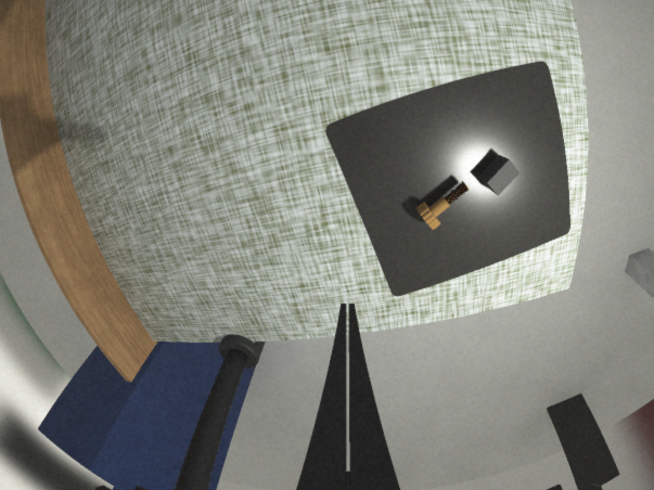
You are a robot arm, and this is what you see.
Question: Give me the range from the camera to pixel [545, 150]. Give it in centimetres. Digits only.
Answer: 34.4

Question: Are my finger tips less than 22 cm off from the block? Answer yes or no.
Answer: no

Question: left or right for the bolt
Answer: right

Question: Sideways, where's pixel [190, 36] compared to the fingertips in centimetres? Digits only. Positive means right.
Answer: -22.3

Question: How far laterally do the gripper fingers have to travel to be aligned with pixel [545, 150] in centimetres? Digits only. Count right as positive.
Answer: 29.6

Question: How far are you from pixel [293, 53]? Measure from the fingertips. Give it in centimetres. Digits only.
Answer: 32.8

